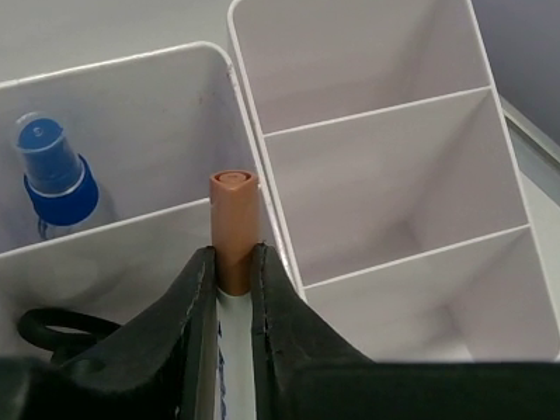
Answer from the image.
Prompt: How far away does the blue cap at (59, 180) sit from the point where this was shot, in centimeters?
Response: 18 cm

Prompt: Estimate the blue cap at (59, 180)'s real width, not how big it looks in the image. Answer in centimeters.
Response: 2 cm

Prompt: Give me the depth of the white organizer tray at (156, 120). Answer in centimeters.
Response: 20 cm

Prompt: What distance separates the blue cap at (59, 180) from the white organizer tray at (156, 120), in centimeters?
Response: 4 cm

